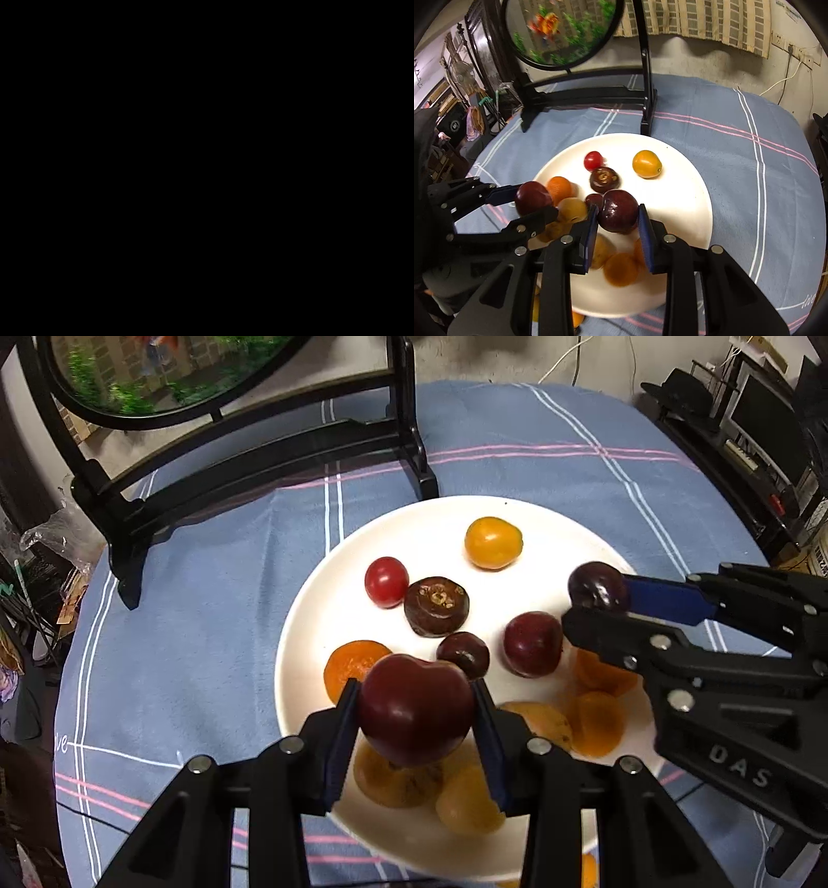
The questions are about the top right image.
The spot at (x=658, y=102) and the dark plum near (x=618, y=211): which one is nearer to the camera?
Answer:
The dark plum near (x=618, y=211)
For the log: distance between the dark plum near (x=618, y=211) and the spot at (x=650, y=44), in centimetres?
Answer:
About 93.6 cm
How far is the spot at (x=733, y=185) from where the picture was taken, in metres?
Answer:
About 0.187 m
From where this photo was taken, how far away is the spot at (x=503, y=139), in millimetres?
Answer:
About 375 mm
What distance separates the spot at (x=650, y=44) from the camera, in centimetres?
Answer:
About 67.5 cm
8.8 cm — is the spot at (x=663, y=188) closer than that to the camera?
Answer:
No
